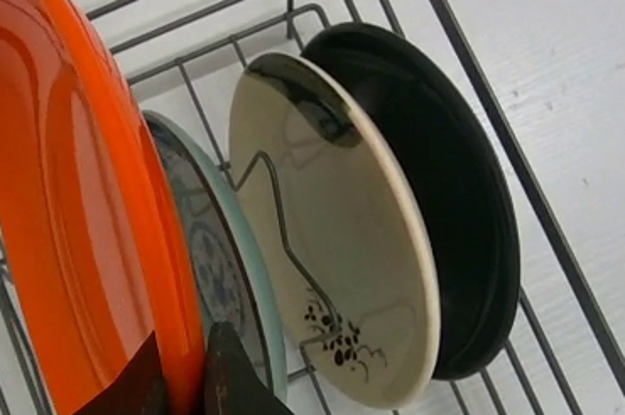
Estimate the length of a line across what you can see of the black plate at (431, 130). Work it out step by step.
Actual size ≈ 12.4 cm
Edge pixels: (365, 24), (499, 350)
Size in the image = sqrt((499 - 365)^2 + (350 - 24)^2) = 352 px
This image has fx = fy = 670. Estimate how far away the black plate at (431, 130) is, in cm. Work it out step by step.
Distance = focal length * actual size / size in the image = 670 * 12.4 / 352 = 23.6 cm
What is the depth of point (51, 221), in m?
0.222
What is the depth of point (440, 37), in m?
0.361
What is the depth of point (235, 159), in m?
0.311
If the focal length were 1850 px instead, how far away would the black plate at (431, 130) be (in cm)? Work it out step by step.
Distance = focal length * actual size / size in the image = 1850 * 12.4 / 352 = 65.2 cm
